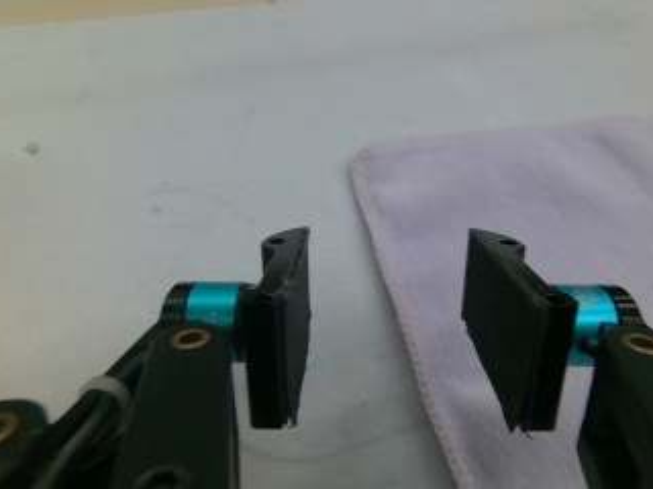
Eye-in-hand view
camera to the spot at pixel <382, 210> distance pls
About 0.163 m.

What's the distance from my viewpoint to the spot at pixel <584, 147>?
About 0.192 m.

Let me know how far beyond the spot at pixel <421, 424> the spot at pixel <213, 194> sits along the viewing direction.
About 0.044 m.

Can you tell how far the spot at pixel <519, 320> is from the camera?
About 0.077 m.

Seen from the camera, which is farther off, the spot at pixel <476, 384> or the spot at pixel <252, 49>?
The spot at pixel <252, 49>.

How far is the spot at pixel <584, 147> located from the spot at pixel <421, 424>?
About 0.148 m.

I'm wondering how far the spot at pixel <213, 194> is from the spot at pixel <519, 320>.
About 0.118 m.

